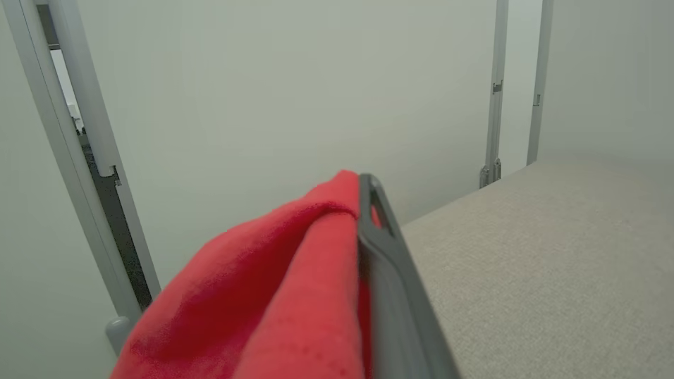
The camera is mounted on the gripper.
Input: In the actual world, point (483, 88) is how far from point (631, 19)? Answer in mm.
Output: 404 millimetres
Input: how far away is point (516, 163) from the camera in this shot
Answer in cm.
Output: 114.3 centimetres
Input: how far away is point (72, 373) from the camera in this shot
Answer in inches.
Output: 23.9 inches
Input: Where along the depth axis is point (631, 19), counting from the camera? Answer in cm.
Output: 72.3 centimetres
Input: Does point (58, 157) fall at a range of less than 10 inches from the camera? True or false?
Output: False
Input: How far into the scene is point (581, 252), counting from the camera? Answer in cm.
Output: 45.1 centimetres
